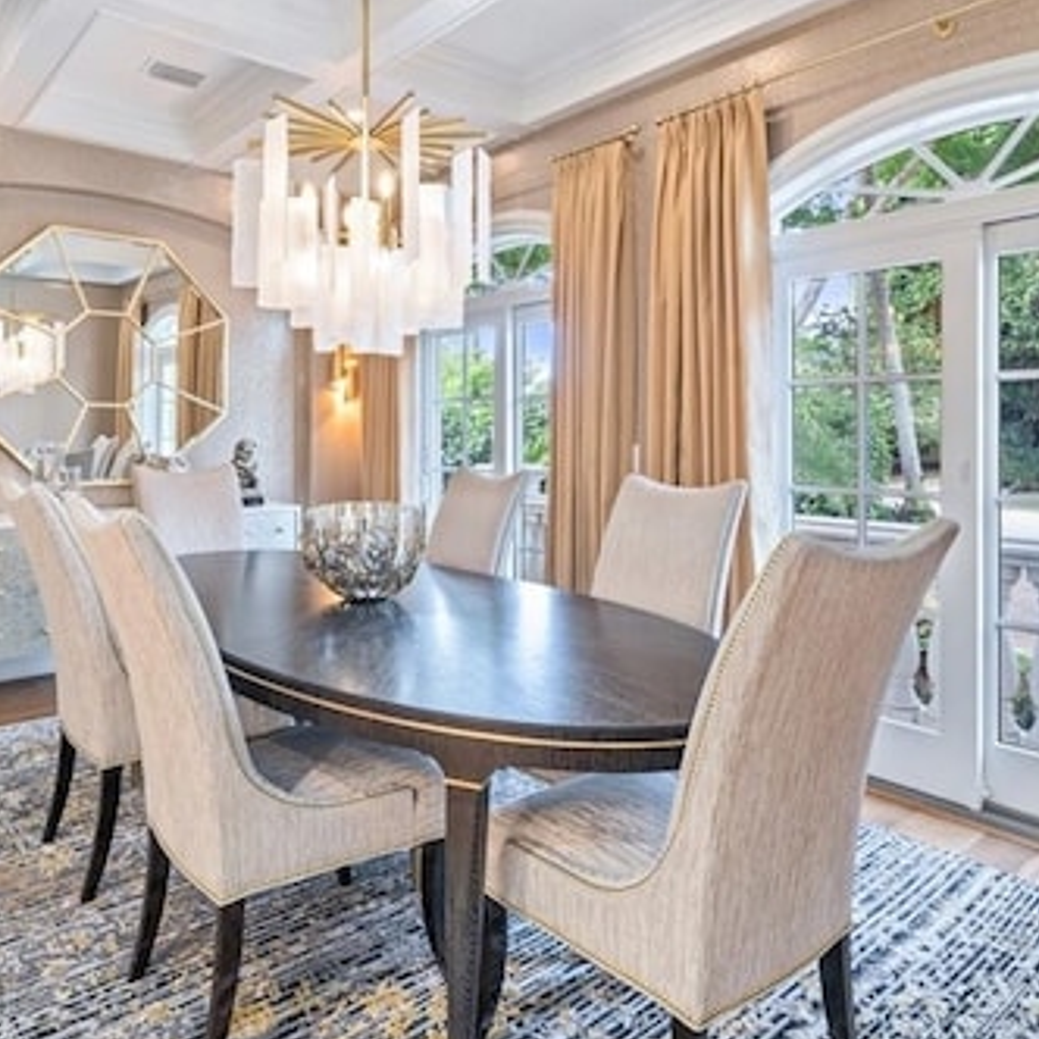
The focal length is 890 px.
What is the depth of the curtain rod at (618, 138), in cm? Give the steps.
Edges: (556, 158), (639, 137)
Real span ≈ 36.8 cm
Apparent span = sqrt((639 - 556)^2 + (158 - 137)^2) = 86 px
Distance from the camera = focal length * real span / apparent span = 890 * 36.8 / 86 = 380.8 cm
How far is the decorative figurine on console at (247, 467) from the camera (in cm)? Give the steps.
Edges: (241, 438), (251, 506)
Real span ≈ 40.2 cm
Apparent span = sqrt((251 - 241)^2 + (506 - 438)^2) = 69 px
Distance from the camera = focal length * real span / apparent span = 890 * 40.2 / 69 = 518.5 cm
